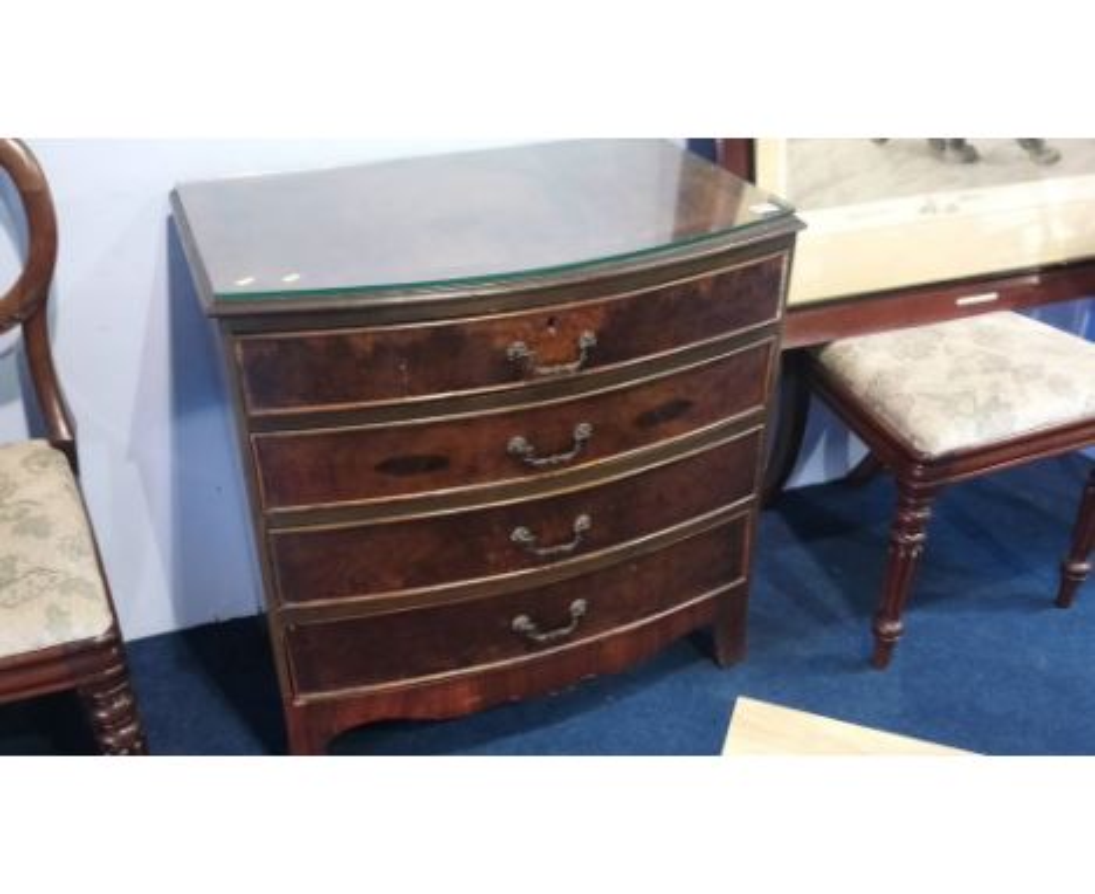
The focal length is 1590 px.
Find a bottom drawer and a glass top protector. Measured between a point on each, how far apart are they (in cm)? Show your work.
Bottom drawer: at (511, 619), depth ~ 215.7 cm
Glass top protector: at (462, 216), depth ~ 206.4 cm
Gap in the image plane ~ 53.7 cm
Depth gap = 215.7 - 206.4 = 9.3 cm
Straight-line distance = sqrt(gap in the image plane**2 + depth gap**2) = sqrt(53.7**2 + 9.3**2) = 54.5 cm
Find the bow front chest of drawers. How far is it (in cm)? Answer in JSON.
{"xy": [492, 413], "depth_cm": 195.4}
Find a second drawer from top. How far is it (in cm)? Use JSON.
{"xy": [504, 438], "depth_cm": 198.2}
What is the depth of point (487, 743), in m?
2.38
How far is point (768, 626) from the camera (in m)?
2.63
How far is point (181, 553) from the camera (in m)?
2.50
